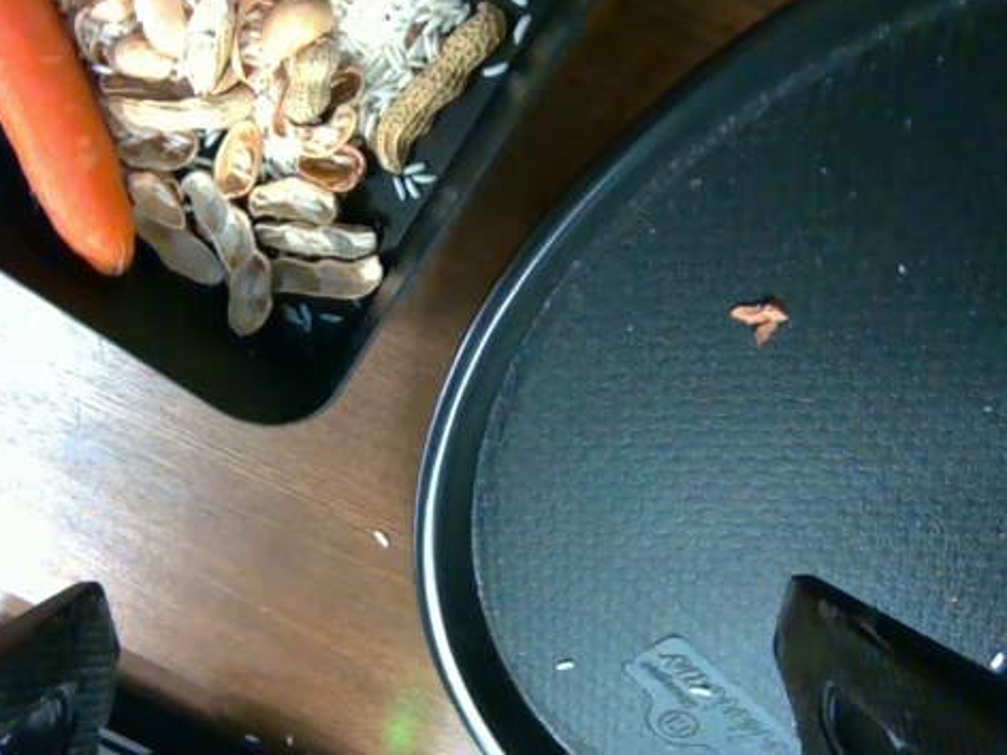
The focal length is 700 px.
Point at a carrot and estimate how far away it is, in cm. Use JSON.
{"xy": [3, 22], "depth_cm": 16.6}
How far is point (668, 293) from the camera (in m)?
0.188
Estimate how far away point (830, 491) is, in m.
0.204
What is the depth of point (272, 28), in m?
0.166
